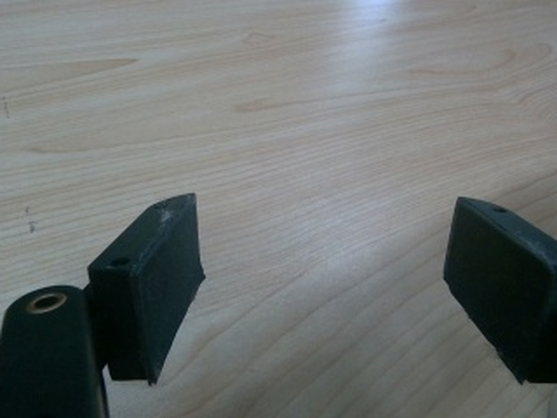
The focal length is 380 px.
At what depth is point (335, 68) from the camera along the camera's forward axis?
0.22 meters

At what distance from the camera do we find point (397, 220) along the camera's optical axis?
16.2 centimetres

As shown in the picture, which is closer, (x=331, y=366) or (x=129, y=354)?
(x=129, y=354)

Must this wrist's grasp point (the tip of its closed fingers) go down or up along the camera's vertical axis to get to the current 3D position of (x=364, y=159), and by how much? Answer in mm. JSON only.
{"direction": "up", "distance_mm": 31}

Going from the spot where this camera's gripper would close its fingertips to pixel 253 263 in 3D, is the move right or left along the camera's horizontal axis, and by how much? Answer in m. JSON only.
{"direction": "left", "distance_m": 0.022}

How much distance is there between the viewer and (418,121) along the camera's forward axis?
0.669 feet

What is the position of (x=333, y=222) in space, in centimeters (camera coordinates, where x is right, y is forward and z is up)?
(2.3, 15.7, -0.5)

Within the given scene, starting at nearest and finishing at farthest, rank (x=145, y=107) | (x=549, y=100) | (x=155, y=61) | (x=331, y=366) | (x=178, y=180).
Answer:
(x=331, y=366)
(x=178, y=180)
(x=145, y=107)
(x=155, y=61)
(x=549, y=100)

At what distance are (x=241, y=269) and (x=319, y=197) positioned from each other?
4.8 centimetres

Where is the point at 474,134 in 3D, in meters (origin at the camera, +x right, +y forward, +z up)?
(0.107, 0.204, 0.041)

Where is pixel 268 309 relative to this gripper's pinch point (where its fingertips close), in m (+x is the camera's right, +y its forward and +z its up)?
(-0.016, 0.018, -0.027)

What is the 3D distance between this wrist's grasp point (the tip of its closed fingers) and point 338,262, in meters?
0.04

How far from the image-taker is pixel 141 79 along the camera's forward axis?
0.639 feet

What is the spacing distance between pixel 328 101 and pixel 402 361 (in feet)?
0.44

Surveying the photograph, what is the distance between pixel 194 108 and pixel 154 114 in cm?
1.9

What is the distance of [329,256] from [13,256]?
0.11 m

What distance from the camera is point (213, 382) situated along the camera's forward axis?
116 mm

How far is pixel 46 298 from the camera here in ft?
0.23

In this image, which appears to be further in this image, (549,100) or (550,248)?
(549,100)

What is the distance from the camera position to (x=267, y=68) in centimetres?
21.4

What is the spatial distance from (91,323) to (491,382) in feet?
0.42

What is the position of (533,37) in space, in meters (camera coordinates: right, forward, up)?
(0.199, 0.287, 0.134)

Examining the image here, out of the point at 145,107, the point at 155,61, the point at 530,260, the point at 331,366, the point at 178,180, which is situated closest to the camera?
the point at 530,260

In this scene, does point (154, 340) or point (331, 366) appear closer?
point (154, 340)

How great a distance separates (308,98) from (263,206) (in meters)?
0.08

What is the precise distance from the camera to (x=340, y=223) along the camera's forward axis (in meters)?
0.16

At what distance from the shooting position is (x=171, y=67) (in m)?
0.20
